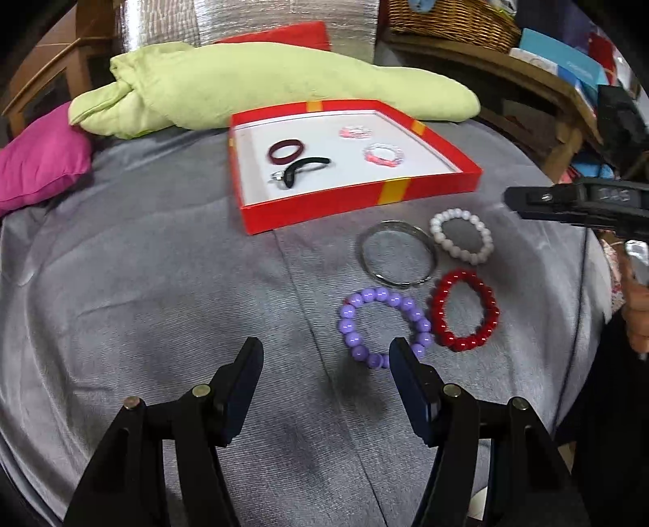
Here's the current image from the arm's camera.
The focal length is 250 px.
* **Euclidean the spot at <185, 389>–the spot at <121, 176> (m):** 0.412
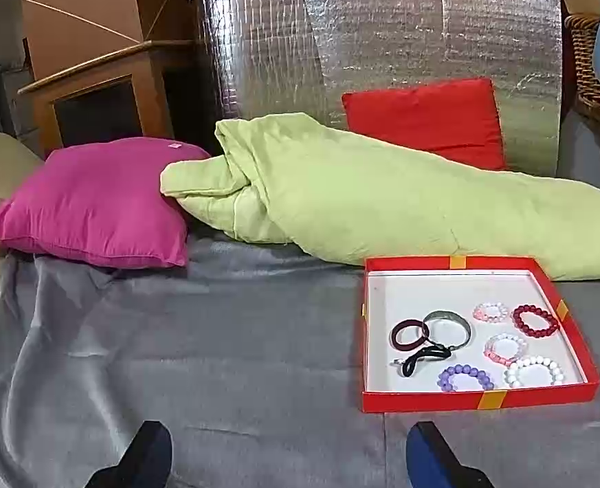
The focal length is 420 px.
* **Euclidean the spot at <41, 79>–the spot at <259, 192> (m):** 0.852
